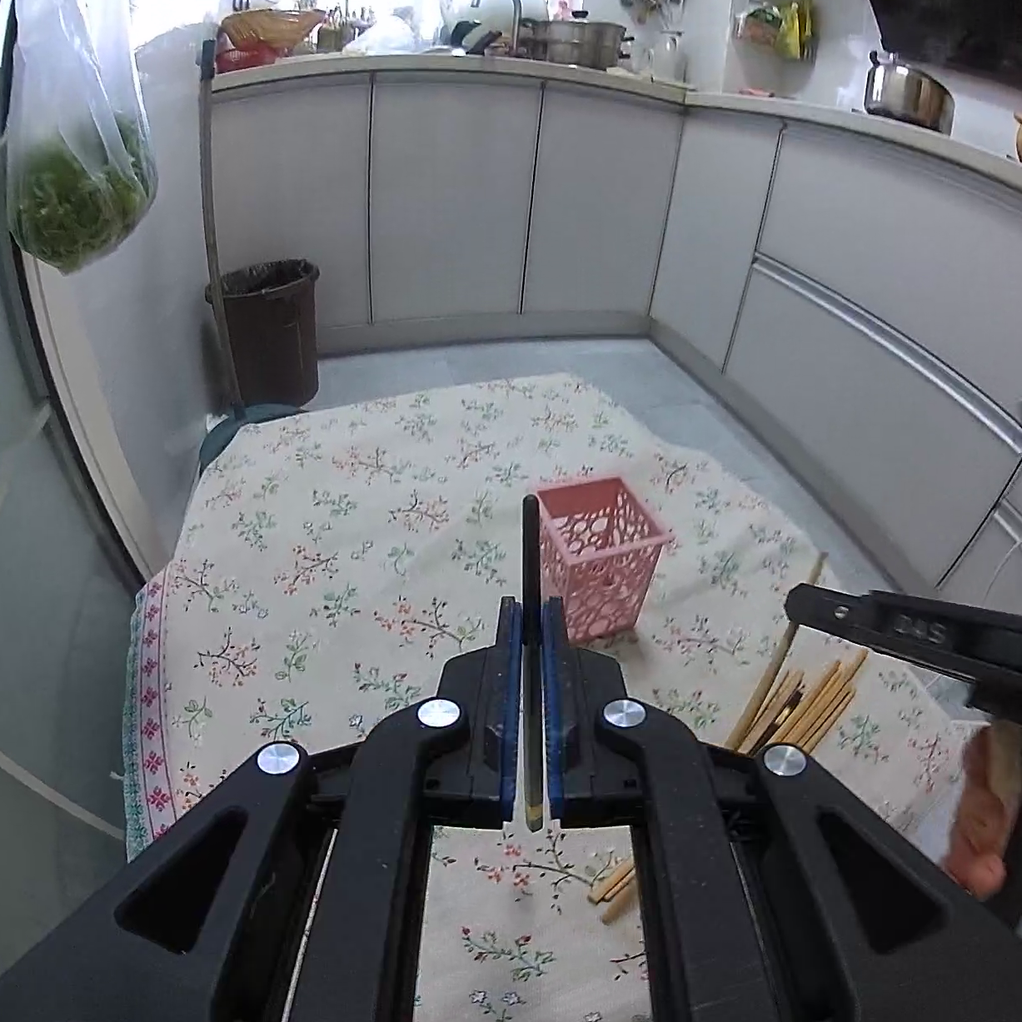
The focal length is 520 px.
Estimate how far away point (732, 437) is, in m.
1.150
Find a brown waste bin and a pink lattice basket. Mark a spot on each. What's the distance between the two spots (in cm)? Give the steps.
Brown waste bin: at (269, 297), depth ≈ 85.7 cm
Pink lattice basket: at (584, 565), depth ≈ 32.1 cm
Gap in the image plane ≈ 69.2 cm
Depth gap = 85.7 - 32.1 = 53.6 cm
Total distance = sqrt(gap in the image plane^2 + depth gap^2) = sqrt(69.2^2 + 53.6^2) = 87.5 cm
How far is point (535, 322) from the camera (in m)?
1.396
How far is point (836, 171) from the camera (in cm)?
71.9
